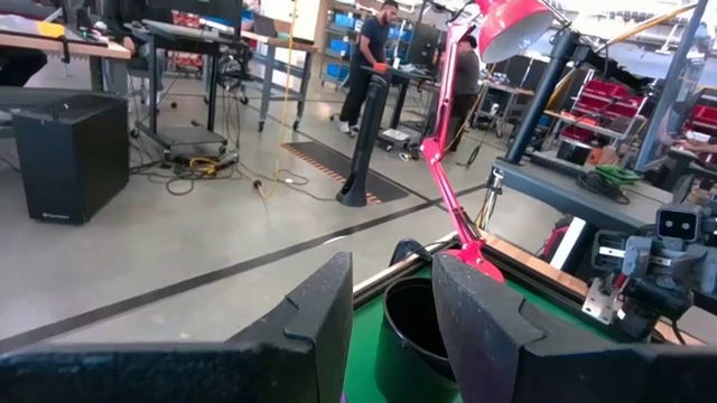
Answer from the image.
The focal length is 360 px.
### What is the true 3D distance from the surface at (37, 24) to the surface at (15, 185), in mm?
Roughly 940 millimetres.

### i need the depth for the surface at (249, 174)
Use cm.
The camera is 303.1 centimetres from the surface at (249, 174).

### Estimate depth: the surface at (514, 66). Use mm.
About 5339 millimetres from the camera.

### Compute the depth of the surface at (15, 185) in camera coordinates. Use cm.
About 211.7 centimetres from the camera.

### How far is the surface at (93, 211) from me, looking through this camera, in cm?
201.7 centimetres, roughly.

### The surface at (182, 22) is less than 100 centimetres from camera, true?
no

